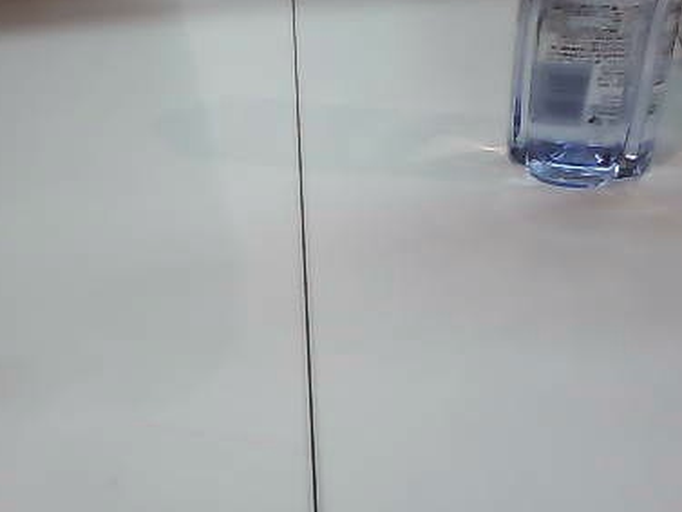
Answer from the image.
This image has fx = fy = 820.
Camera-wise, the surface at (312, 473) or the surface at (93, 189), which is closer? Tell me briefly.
Looks like the surface at (312, 473).
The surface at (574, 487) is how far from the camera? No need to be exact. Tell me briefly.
Roughly 25 centimetres from the viewpoint.
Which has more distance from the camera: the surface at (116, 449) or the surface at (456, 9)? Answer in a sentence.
The surface at (456, 9) is deeper.
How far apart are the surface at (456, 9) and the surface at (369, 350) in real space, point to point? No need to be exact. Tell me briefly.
About 33 centimetres.
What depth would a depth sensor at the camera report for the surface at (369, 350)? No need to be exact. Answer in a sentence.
The depth is 30 centimetres.
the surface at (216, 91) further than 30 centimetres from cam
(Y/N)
Y
